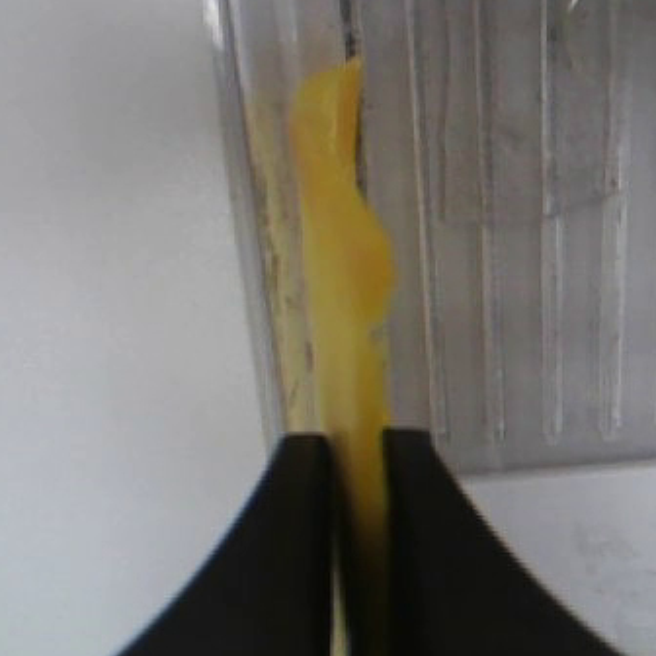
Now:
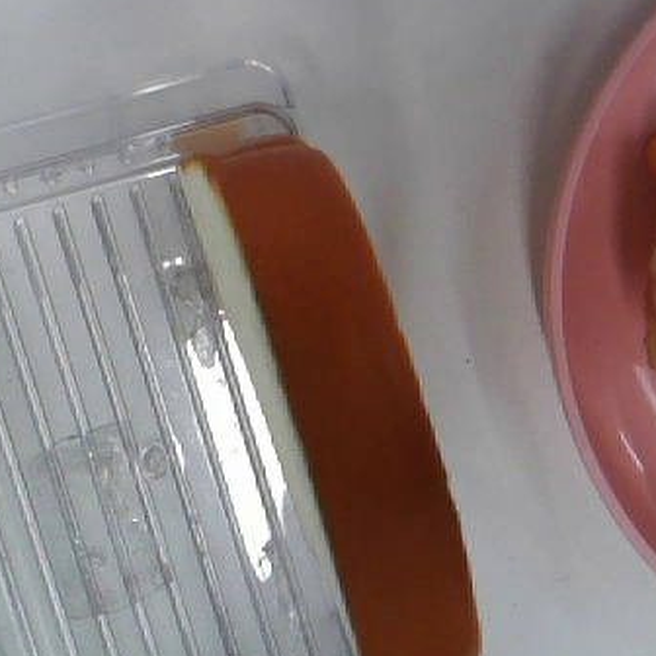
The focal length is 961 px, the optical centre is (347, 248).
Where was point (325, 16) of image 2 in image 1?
out of view
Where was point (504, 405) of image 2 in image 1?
out of view
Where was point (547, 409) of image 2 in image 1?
out of view
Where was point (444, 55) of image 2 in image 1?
out of view
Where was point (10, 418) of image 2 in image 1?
out of view
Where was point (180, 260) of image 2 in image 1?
out of view
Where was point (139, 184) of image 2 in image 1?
out of view
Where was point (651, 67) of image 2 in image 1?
out of view
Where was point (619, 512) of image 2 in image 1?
out of view
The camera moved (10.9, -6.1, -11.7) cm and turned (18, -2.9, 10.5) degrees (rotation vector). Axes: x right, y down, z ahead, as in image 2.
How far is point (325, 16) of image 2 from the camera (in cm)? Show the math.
Match in image 1: out of view, so can't triangulate
Depth ≈ 27.1 cm
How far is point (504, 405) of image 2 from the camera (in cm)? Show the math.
Match in image 1: out of view, so can't triangulate
Depth ≈ 27.9 cm
